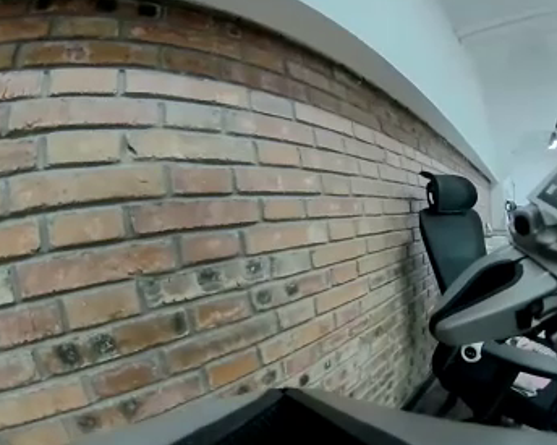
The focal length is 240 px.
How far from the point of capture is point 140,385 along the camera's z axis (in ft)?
0.998

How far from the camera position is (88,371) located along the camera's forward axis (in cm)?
26.3

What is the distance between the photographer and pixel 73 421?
22.7cm

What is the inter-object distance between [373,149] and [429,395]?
1.358m

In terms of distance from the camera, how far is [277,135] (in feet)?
1.785

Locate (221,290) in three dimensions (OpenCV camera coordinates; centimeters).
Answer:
(-10.5, 12.1, 42.1)

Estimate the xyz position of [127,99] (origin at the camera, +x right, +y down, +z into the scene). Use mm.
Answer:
(-242, -211, 356)

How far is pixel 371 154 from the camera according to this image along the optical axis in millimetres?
789

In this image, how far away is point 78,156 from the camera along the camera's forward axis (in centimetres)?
30.5

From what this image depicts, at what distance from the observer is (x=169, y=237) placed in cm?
37.9

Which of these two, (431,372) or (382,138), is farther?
(431,372)

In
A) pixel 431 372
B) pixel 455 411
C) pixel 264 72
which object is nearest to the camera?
pixel 264 72

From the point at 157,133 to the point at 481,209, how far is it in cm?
314.1

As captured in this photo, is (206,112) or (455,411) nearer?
(206,112)

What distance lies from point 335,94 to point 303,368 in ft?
2.502

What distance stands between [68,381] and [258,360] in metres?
0.348

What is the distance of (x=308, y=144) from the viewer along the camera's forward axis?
0.602 meters

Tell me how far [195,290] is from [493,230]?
3.762 meters

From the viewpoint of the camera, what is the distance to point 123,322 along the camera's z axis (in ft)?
1.026

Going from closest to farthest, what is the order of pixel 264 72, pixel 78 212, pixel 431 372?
pixel 78 212, pixel 264 72, pixel 431 372

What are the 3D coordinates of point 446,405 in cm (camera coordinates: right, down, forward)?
(91.5, 92.6, 91.2)

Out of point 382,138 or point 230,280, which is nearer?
point 230,280

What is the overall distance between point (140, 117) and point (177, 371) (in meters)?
0.432
